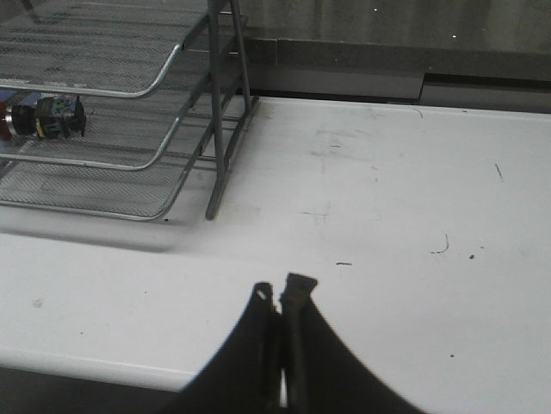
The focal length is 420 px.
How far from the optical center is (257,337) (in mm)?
83

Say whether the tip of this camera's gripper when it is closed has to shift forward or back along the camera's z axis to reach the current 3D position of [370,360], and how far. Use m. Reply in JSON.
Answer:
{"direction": "forward", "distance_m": 0.229}

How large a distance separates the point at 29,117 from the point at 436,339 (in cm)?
42.2

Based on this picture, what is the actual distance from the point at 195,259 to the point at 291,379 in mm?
358

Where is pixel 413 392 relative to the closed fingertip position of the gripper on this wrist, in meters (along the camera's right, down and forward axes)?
(0.104, 0.116, 0.210)

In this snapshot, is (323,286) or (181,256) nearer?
(323,286)

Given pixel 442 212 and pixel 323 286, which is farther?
pixel 442 212

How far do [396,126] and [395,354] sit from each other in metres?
0.368

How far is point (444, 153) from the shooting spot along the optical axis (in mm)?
570

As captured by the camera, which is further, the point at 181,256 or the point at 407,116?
the point at 407,116

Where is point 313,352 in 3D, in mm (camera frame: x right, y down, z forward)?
(7, 28, 78)

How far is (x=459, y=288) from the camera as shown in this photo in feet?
1.313

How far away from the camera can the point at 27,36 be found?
47.0cm

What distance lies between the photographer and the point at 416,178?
531 millimetres

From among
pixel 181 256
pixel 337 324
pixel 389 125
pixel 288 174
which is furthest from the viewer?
pixel 389 125

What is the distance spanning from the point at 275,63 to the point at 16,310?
465 millimetres

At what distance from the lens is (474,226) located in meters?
0.464

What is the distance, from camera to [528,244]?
443mm

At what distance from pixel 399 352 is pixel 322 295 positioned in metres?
0.081

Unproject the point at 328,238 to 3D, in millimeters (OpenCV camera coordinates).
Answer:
(59, 44, 451)

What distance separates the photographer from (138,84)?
0.377 metres

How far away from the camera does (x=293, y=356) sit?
0.079 metres

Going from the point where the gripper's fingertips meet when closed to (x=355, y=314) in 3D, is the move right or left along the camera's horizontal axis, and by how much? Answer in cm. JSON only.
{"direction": "right", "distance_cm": 7.0}

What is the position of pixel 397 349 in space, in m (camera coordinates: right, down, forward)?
(0.103, 0.126, 0.352)

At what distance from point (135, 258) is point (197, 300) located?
86mm

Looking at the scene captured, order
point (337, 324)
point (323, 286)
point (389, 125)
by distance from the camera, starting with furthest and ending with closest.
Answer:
1. point (389, 125)
2. point (323, 286)
3. point (337, 324)

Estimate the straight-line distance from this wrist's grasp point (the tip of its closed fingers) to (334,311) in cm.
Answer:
27.8
